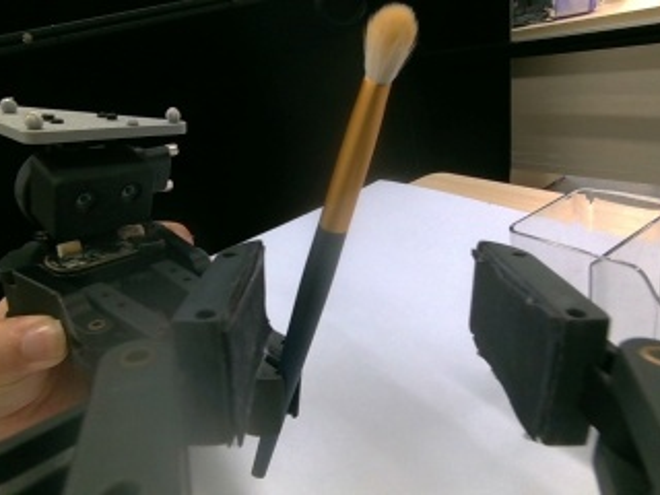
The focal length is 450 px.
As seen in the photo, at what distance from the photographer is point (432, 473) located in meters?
0.219

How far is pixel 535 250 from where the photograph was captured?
0.671 ft

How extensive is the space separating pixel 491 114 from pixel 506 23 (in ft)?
0.763

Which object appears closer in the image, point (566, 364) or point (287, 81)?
point (566, 364)

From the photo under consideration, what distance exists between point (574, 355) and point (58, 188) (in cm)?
17.5

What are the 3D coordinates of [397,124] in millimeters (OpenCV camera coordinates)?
(187, -342, 1247)

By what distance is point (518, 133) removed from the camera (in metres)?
1.640

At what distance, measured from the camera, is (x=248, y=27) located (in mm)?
1034

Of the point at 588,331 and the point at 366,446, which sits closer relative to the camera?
the point at 588,331

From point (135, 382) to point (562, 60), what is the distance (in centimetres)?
166.2

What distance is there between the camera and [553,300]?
76 mm

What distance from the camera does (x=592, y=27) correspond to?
1030 millimetres

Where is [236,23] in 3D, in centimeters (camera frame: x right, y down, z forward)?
(-21.4, -51.1, 101.7)

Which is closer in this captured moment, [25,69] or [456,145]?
[25,69]

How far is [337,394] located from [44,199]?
0.638 feet

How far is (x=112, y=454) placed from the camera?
0.161ft

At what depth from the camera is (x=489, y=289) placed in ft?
0.309

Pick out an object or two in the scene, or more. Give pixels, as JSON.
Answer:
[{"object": "makeup brush", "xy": [331, 238]}]
